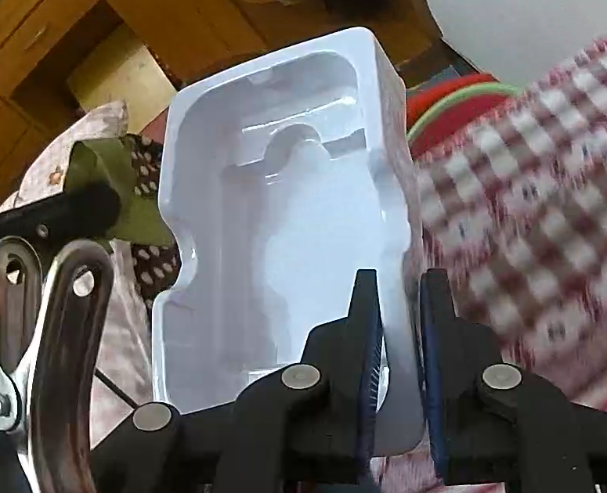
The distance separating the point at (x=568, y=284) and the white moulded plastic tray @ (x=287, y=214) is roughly fourteen centimetres.
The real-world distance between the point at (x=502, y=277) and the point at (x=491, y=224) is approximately three centimetres.
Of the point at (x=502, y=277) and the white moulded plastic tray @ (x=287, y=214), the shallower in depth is the white moulded plastic tray @ (x=287, y=214).
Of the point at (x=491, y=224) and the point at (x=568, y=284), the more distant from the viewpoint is the point at (x=491, y=224).
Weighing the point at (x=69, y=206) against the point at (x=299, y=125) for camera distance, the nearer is the point at (x=299, y=125).
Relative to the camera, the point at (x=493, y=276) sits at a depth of twenty-two centimetres.
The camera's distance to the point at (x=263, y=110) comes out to fourteen centimetres.
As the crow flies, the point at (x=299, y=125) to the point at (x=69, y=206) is ten centimetres.
